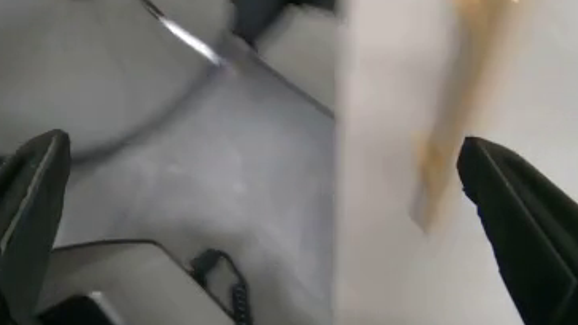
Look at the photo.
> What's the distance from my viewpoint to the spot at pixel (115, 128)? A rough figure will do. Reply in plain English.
From the viewpoint of this photo, the spot at pixel (115, 128) is 98cm away.
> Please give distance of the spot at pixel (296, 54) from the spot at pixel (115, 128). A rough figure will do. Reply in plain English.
The real-world distance between the spot at pixel (296, 54) and the spot at pixel (115, 128) is approximately 39cm.
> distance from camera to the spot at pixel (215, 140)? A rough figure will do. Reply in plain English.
From the lens, the spot at pixel (215, 140) is about 98cm away.
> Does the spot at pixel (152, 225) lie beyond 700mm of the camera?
Yes
